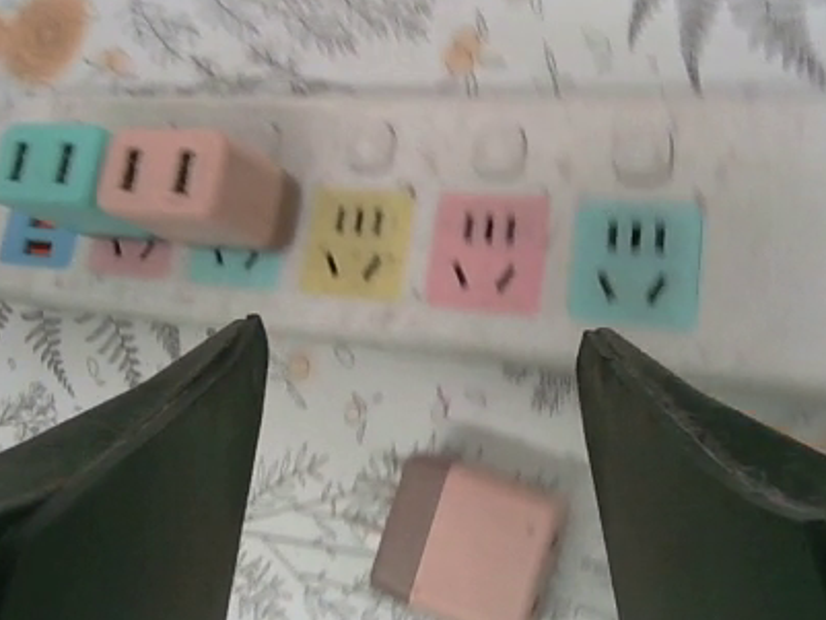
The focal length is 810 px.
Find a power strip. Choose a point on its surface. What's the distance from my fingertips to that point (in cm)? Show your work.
Where the fingertips would meet: pixel (421, 346), depth ~ 14.9 cm
Power strip: pixel (711, 229), depth ~ 21.5 cm
Forward = object depth - fingertip depth = 21.5 - 14.9 = 6.6 cm
Right of the fingertips ~ 7.7 cm
Down from the fingertips ~ -2.2 cm
Total distance = sqrt(forward**2 + right**2 + down**2) = sqrt(6.6**2 + 7.7**2 + (-2.2)**2) = 10.4 cm
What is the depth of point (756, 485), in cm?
7.7
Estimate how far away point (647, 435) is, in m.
0.102
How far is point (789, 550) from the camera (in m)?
0.062
